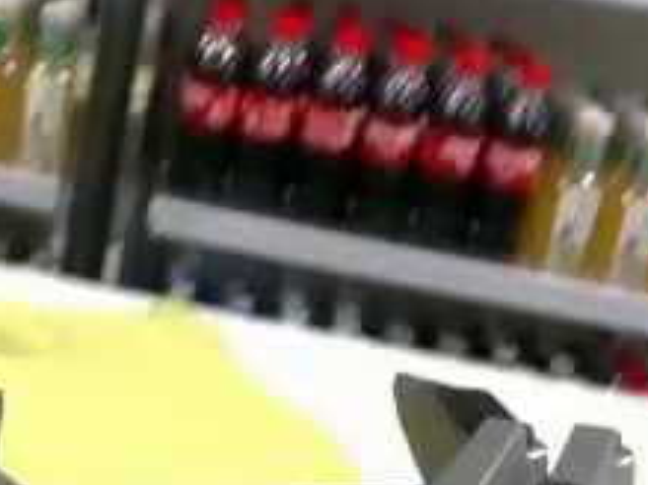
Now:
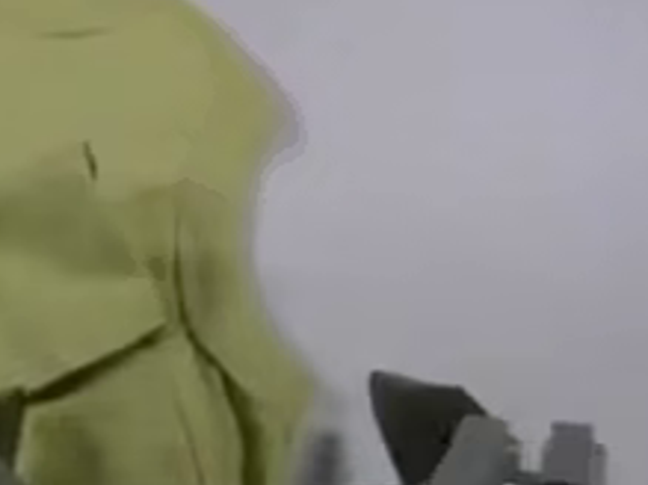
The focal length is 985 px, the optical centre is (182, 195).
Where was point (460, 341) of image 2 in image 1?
out of view
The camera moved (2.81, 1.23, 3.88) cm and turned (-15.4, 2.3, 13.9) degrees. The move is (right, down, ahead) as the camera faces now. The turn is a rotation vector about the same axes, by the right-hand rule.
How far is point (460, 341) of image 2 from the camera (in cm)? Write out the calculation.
Same point in image 1: out of view, so can't triangulate
Depth ≈ 27.4 cm
